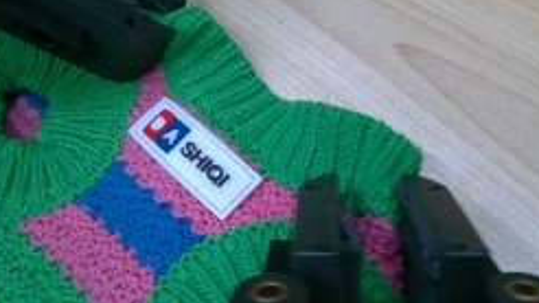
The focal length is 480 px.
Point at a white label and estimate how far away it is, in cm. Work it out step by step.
Location: (189, 152)
Edge pixels: (174, 177), (213, 135)
Apparent size = √((213 - 174)² + (177 - 135)²) = 57 px
Actual size ≈ 1.3 cm
Distance from the camera = focal length × actual size / apparent size = 480 × 1.3 / 57 = 10.9 cm
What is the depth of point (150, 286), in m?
0.093
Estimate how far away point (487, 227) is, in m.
0.113
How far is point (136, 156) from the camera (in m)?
0.109
